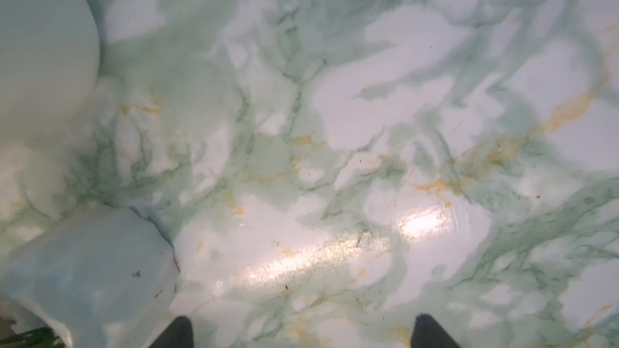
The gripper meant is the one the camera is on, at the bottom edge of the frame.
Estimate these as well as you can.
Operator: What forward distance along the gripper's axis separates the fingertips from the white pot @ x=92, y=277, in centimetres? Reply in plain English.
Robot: To be level with the white pot @ x=92, y=277, the gripper must still advance 5.4 centimetres.
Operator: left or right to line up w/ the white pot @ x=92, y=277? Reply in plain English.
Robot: The white pot @ x=92, y=277 lies to the gripper's left.
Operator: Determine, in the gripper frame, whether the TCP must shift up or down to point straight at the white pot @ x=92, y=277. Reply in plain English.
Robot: To aim directly at the white pot @ x=92, y=277, the end effector must shift, in its own frame, down.
